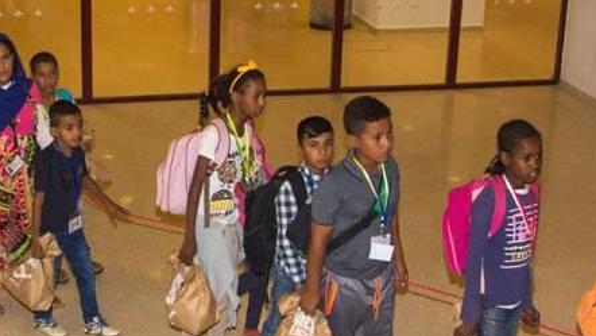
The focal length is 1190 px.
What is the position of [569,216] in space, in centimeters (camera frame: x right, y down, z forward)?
(191, 34, 864)

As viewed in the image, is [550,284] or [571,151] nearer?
[550,284]

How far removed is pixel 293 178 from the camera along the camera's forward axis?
17.5ft

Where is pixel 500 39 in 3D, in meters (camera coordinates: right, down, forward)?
(2.09, -1.33, 12.54)

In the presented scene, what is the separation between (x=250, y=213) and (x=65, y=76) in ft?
19.9

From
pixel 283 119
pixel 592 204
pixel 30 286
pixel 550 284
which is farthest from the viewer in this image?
pixel 283 119

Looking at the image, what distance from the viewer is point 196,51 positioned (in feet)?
38.2

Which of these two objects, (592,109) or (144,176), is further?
(592,109)

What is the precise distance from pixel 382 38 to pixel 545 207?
13.9ft

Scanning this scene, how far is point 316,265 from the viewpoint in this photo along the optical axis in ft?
16.3

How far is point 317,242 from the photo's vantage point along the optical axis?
16.1 ft

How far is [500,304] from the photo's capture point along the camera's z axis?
5.06 metres

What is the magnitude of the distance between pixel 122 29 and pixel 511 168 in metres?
6.86

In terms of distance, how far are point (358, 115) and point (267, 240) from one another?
0.84 metres

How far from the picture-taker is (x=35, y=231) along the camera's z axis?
580cm

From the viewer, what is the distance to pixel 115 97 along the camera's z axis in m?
11.1

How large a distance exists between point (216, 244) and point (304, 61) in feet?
21.3

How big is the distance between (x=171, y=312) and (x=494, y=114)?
6.08 metres

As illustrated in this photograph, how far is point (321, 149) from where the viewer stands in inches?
206

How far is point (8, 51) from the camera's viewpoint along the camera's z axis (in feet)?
19.8

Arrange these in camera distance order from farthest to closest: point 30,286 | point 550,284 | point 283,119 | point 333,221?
point 283,119 → point 550,284 → point 30,286 → point 333,221

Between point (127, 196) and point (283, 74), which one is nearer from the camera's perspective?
point (127, 196)

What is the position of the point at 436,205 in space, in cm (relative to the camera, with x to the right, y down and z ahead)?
(99, 27, 869)
